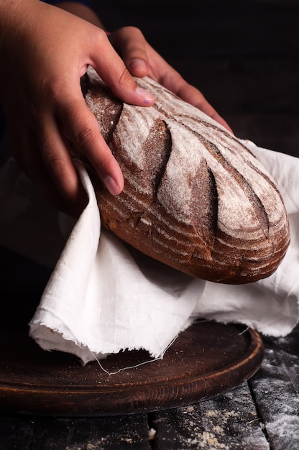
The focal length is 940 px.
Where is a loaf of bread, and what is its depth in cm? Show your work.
Location: (187, 188)
Edges: (83, 83), (270, 273)
Size in pixels = sqrt((270 - 83)^2 + (273 - 83)^2) = 267 px
Real size ≈ 21.0 cm
Distance = focal length * real size / size in pixels = 940 * 21.0 / 267 = 73.9 cm
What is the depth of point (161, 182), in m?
0.74
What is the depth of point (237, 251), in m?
0.73
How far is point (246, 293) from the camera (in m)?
0.85
